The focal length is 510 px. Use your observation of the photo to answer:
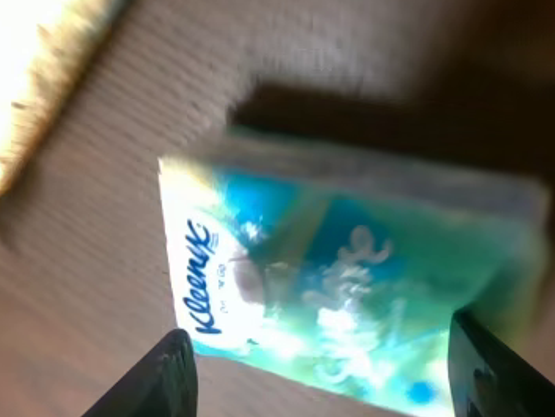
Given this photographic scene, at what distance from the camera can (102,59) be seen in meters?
0.125

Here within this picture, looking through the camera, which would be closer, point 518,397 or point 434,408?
point 518,397

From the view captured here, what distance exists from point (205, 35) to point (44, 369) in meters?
0.164

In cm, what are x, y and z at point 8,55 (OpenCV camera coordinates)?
(-5.1, -2.9, 9.9)

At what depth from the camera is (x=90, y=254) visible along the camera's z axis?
0.165 meters

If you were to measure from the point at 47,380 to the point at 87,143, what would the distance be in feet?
0.405

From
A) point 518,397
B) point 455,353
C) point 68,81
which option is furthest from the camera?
point 68,81

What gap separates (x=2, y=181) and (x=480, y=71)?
0.115 metres

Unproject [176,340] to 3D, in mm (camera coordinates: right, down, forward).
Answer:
(-17, 22, 88)

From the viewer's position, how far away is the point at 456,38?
0.302 feet

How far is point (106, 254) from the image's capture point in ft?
0.533

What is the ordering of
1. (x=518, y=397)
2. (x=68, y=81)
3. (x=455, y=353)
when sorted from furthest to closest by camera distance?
(x=68, y=81) > (x=455, y=353) > (x=518, y=397)

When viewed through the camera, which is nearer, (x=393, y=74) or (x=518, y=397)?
(x=518, y=397)

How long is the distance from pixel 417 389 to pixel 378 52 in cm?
7.0

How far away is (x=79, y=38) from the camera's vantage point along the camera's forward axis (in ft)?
0.336

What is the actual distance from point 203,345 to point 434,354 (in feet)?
0.163

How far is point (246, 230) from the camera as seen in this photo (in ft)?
0.329

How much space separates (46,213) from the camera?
16.3 cm

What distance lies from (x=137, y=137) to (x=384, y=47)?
0.225 feet

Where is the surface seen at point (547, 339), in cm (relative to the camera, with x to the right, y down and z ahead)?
(6.4, 3.1, 11.7)

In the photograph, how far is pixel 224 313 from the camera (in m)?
0.110

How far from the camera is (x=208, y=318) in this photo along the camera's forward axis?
0.367 ft

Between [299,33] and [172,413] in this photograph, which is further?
[299,33]
